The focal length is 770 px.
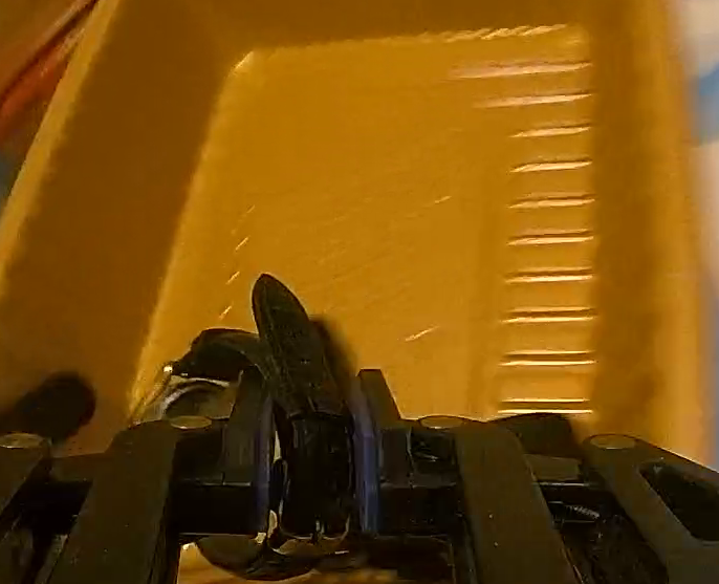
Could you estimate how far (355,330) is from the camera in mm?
268

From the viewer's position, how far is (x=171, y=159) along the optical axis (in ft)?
1.002

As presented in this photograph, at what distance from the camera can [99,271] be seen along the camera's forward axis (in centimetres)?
27.0

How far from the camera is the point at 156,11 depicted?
0.301 meters

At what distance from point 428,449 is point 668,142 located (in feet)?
0.404

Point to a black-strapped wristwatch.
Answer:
(299, 367)

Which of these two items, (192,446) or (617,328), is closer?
(192,446)

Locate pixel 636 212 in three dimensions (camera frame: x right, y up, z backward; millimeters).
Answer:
(75, 20, -201)

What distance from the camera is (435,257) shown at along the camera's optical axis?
27.0 cm

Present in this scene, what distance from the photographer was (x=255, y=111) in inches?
12.87

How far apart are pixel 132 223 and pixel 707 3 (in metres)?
0.234

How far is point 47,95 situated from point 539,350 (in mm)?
277

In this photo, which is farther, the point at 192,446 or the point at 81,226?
the point at 81,226

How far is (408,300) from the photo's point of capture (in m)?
0.266

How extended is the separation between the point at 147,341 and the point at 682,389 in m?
0.195

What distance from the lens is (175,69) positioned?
0.311 metres

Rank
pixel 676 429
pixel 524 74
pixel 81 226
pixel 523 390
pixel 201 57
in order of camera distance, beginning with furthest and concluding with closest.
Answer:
pixel 201 57 > pixel 524 74 > pixel 81 226 > pixel 523 390 > pixel 676 429

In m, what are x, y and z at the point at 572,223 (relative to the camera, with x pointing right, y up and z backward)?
(0.071, 0.021, -0.253)
